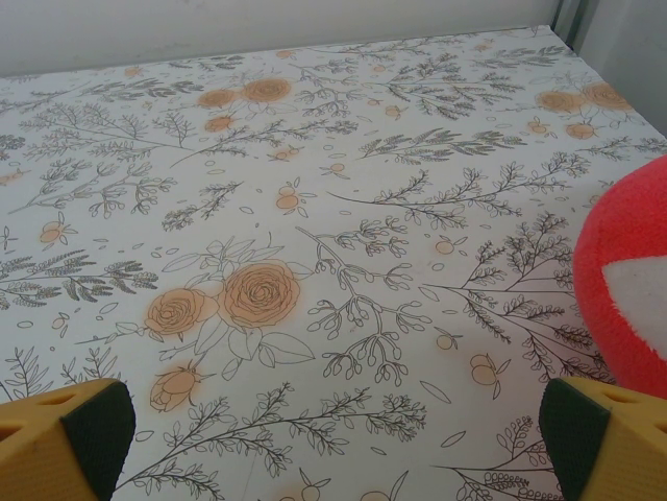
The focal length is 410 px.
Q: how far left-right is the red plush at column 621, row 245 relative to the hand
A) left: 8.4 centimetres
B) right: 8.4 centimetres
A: B)
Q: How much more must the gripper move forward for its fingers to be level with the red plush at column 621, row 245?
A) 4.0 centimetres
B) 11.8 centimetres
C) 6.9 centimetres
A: A)
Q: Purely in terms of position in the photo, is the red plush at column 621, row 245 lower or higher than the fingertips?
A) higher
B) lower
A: A)
